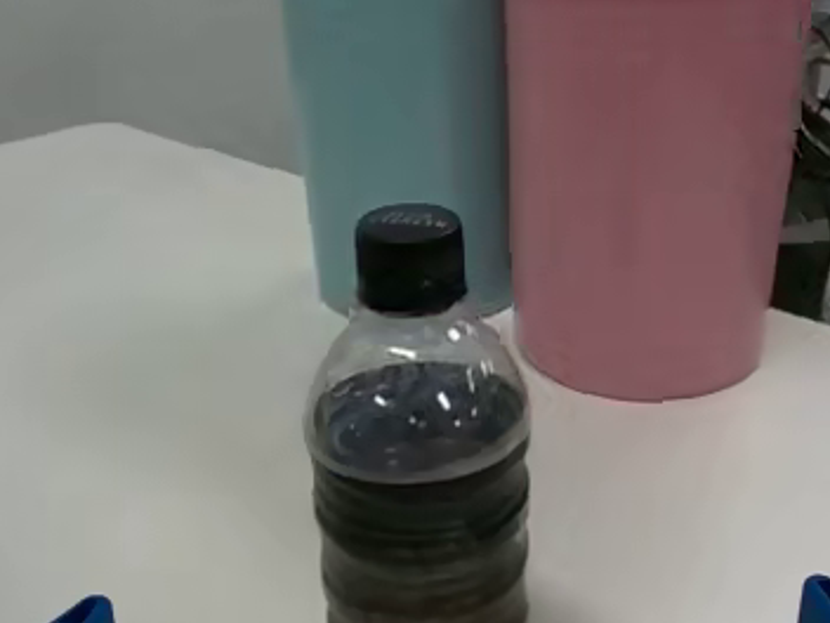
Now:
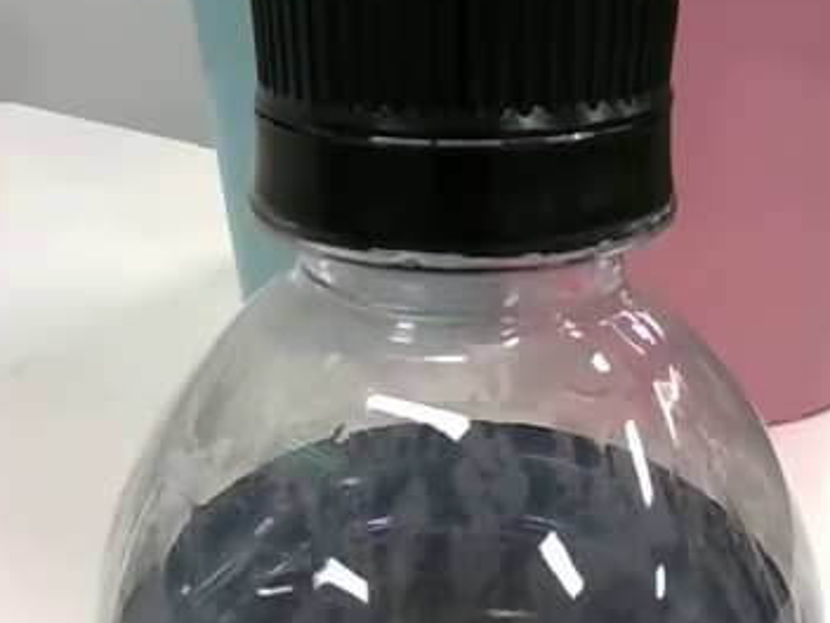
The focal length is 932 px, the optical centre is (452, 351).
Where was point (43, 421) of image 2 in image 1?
[194, 388]
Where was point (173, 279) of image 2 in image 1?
[269, 287]
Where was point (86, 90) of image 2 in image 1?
[156, 98]
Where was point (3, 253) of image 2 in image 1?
[138, 263]
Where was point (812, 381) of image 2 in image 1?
[712, 374]
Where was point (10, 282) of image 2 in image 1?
[148, 286]
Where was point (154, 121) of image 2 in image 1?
[215, 125]
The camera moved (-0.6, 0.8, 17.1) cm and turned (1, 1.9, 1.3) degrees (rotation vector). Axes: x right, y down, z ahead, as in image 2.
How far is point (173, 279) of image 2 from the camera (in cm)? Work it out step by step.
Match in image 1: (269, 287)
Lens distortion: small
Without the rotation = (269, 287) rotated by (-1, -1.9, -1.3) degrees = (236, 307)
Parallax in x = 236 - 173 = 63 px
Pixels from centre = 236 - 452 = -216 px
Depth = (focal length * move right - pixels from centre * move ahead) / parallax = (932 * (-0.6) - (-216) * 17.1) / 63 = (-559.2 - (-3693.6)) / 63 = 3134.4 / 63 = 49.8 cm
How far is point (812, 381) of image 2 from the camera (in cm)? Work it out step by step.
Match in image 1: (712, 374)
Lens distortion: small
Without the rotation = (712, 374) rotated by (-1, -1.9, -1.3) degrees = (680, 385)
Parallax in x = 680 - 812 = -132 px
Pixels from centre = 680 - 452 = 228 px
Depth = (focal length * move right - pixels from centre * move ahead) / parallax = (932 * (-0.6) - 228 * 17.1) / (-132) = (-559.2 - 3898.8) / (-132) = -4458 / (-132) = 33.8 cm
